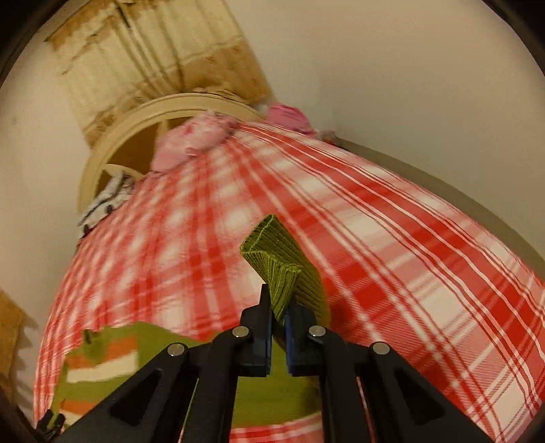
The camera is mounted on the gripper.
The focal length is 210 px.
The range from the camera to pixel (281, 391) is 15.5cm.
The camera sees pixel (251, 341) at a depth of 6.9cm.
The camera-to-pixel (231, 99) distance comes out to 127.5cm.
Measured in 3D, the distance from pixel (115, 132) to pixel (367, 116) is 183.2cm.
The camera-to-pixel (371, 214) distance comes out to 30.4cm.
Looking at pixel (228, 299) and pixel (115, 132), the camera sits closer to pixel (228, 299).
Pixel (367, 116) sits 114.1cm from the camera.
